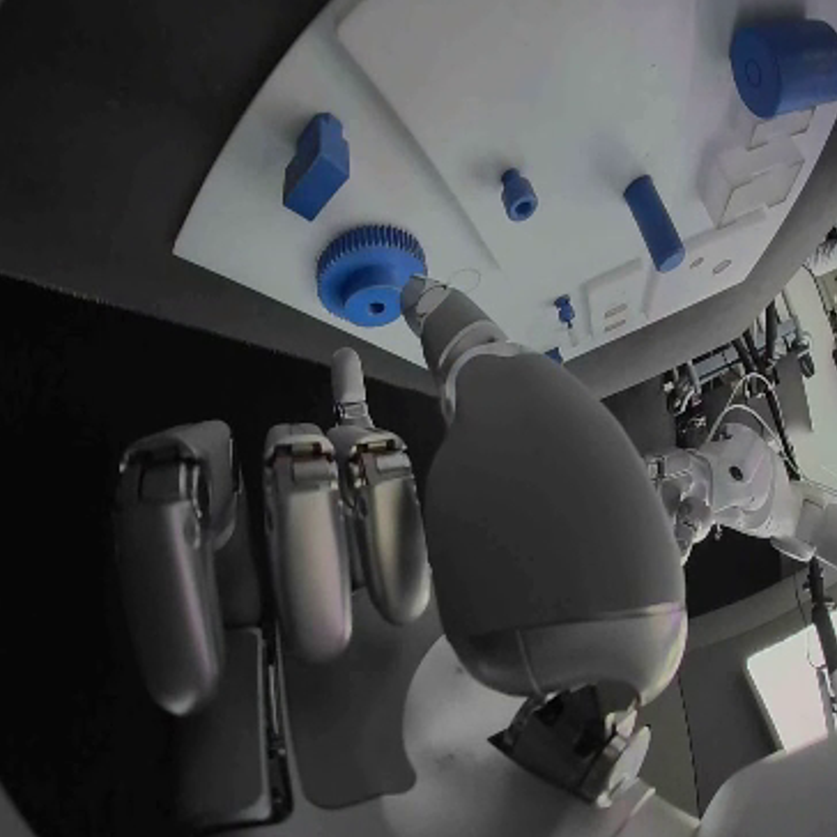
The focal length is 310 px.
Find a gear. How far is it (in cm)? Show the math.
Pixel: (366, 274)
Opposite edges: (340, 318), (392, 229)
Apparent size = sqrt((392 - 340)^2 + (318 - 229)^2) = 103 px
True size ≈ 4.5 cm
Depth = focal length * true size / apparent size = 310 * 4.5 / 103 = 13.5 cm
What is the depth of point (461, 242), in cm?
15.8
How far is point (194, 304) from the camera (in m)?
0.147
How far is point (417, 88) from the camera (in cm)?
7.4
